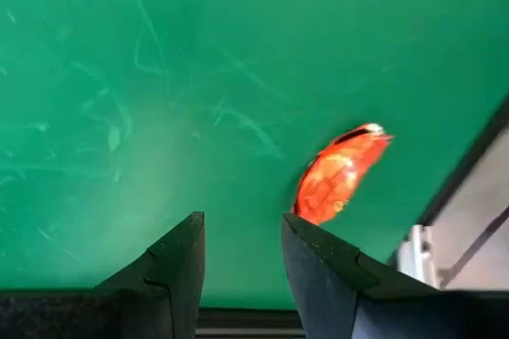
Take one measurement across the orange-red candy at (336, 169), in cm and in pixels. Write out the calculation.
Physical size ≈ 3.1 cm
Edges: (317, 155), (358, 185)
Size in pixels = √((358 − 317)² + (185 − 155)²) = 51 px
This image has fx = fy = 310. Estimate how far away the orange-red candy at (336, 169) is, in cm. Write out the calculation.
Depth = focal length × physical size ÷ size in pixels = 310 × 3.1 ÷ 51 = 18.8 cm
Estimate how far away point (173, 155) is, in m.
0.18
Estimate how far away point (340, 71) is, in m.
0.18
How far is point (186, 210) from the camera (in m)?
0.20
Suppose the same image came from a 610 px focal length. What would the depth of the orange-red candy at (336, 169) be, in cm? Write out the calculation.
Depth = focal length × physical size ÷ size in pixels = 610 × 3.1 ÷ 51 = 37.1 cm
